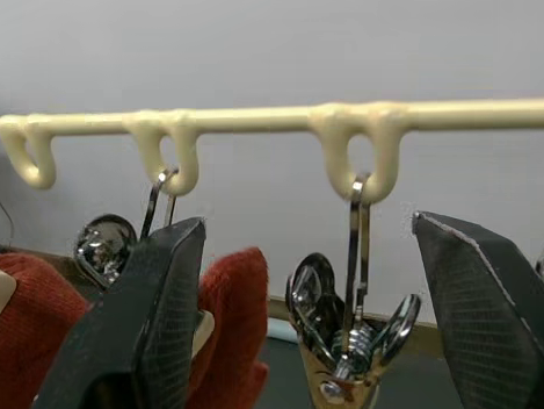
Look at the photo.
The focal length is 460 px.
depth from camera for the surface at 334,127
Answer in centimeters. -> 12 cm.
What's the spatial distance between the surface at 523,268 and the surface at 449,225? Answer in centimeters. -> 2 cm.
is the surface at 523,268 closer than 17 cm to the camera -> Yes.
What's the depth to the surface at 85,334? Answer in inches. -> 3 in.
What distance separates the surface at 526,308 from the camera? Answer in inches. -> 3 in.
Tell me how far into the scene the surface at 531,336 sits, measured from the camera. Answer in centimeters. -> 6 cm.
